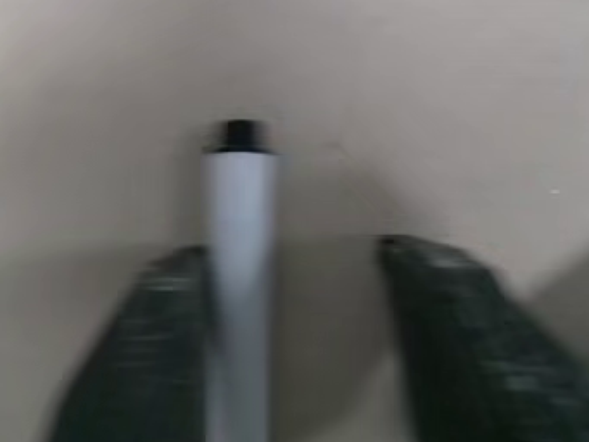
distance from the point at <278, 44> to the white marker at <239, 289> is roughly 3.9 centimeters
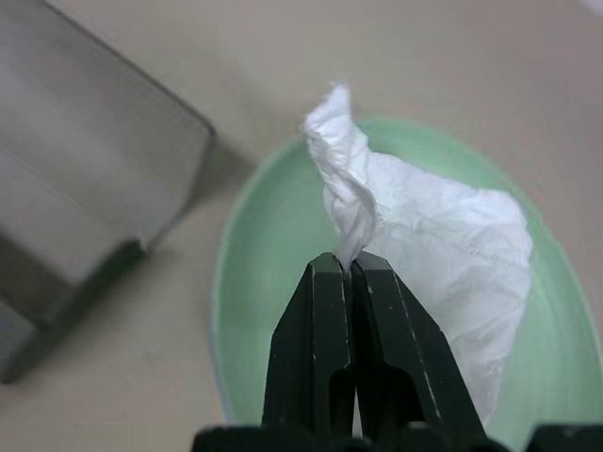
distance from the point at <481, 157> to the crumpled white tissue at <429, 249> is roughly 14.3 centimeters
